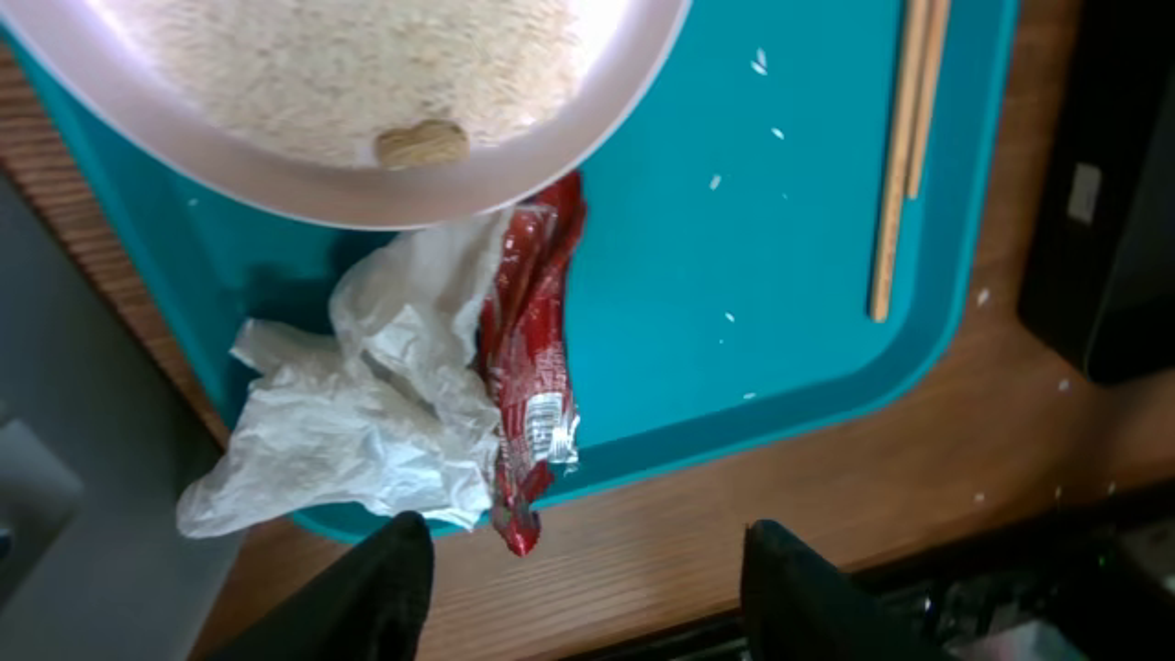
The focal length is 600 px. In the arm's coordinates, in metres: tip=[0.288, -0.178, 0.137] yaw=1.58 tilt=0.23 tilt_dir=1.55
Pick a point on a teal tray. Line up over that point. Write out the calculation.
Teal tray: pixel (731, 355)
Going straight down, the gripper lands at: (504, 271)
Error right in the picture ≈ 0.100 m
Error up in the picture ≈ -0.055 m
Picture right, in the arm's axes = (cos(yaw), sin(yaw)) = (cos(1.58), sin(1.58)) = (-0.009, 1.000)
Picture up, in the arm's axes = (-sin(yaw), cos(yaw)) = (-1.000, -0.009)
Move = error right × picture right + error up × picture up = 0.100 × (-0.009, 1.000) + (-0.055) × (-1.000, -0.009) = (0.054, 0.100) m
Goal = tip + move = (0.288, -0.178) + (0.054, 0.100) = (0.342, -0.078) m
Length of the move = √(0.054² + 0.100²) = 0.114 m
Lined up already (within 0.02 m)? 0.114 ≥ 0.02, so no
